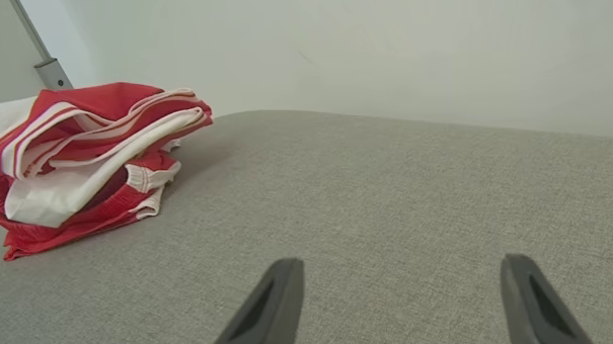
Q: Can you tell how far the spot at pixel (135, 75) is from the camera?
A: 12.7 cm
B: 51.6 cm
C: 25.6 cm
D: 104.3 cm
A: D: 104.3 cm
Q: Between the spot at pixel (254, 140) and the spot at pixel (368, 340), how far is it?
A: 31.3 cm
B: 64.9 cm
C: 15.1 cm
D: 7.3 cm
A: A: 31.3 cm
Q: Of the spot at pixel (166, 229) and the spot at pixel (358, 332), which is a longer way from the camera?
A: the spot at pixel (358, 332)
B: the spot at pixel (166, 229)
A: B: the spot at pixel (166, 229)
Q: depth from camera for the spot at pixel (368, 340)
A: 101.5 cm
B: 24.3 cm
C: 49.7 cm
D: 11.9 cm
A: B: 24.3 cm
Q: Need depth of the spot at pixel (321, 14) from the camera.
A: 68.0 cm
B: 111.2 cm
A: A: 68.0 cm
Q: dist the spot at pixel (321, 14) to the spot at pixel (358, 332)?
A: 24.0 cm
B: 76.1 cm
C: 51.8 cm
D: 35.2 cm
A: C: 51.8 cm
